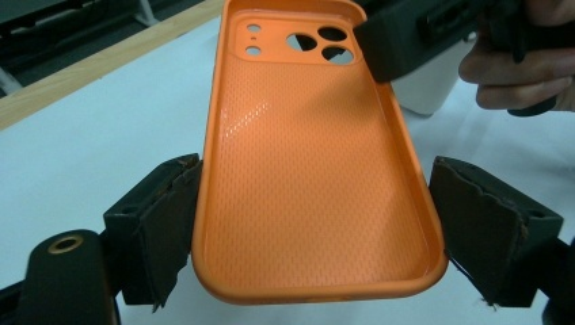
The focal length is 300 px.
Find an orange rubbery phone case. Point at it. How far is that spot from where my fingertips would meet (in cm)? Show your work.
Where the fingertips would meet: at (312, 182), depth ≈ 11.4 cm
Orange rubbery phone case: at (318, 228), depth ≈ 9.4 cm
Forward = object depth − fingertip depth = 9.4 − 11.4 = -2.0 cm
Right of the fingertips ≈ 0.0 cm
Down from the fingertips ≈ 1.3 cm
Distance = √(forward² + right² + down²) = √((-2.0)² + 0.0² + 1.3²) = 2.4 cm
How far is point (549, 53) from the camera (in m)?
0.150
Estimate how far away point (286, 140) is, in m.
0.112
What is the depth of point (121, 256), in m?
0.061
